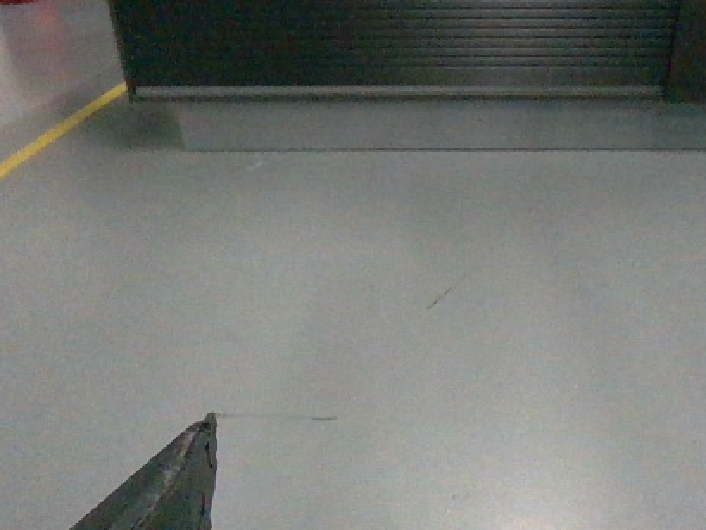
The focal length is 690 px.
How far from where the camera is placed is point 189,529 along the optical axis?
9.1 centimetres

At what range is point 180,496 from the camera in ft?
0.287

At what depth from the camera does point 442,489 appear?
84.6cm

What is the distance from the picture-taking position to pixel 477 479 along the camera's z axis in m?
0.853

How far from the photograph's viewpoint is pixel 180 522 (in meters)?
0.088
